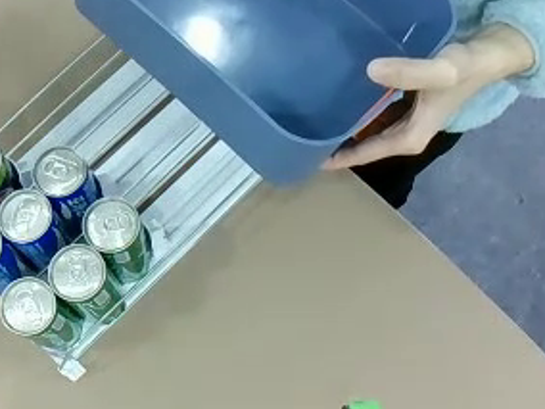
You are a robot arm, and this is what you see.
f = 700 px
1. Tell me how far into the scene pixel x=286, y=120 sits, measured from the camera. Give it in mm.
571
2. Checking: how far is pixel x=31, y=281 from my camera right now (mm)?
571
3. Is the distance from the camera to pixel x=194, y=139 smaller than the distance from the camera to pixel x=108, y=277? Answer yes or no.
No.
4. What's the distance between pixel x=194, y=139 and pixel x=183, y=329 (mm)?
214
